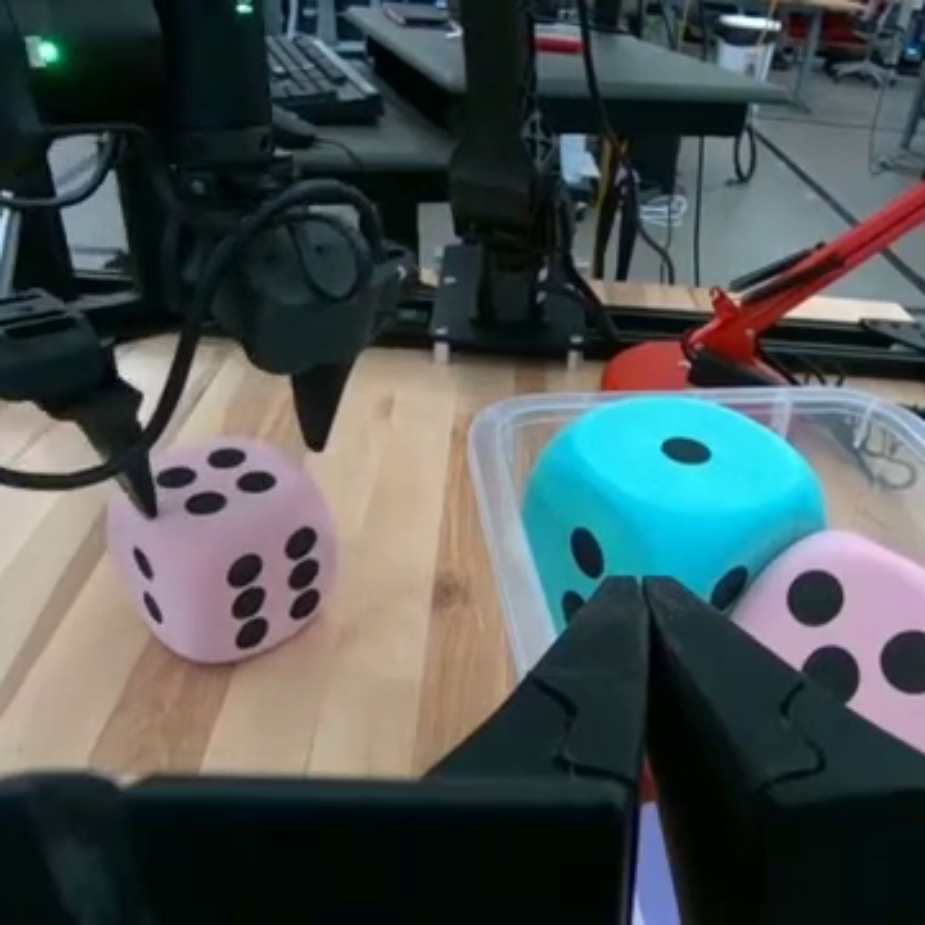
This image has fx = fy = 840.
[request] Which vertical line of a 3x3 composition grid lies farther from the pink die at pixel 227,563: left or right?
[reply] right
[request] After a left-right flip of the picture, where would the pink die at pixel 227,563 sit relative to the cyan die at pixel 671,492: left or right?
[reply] right
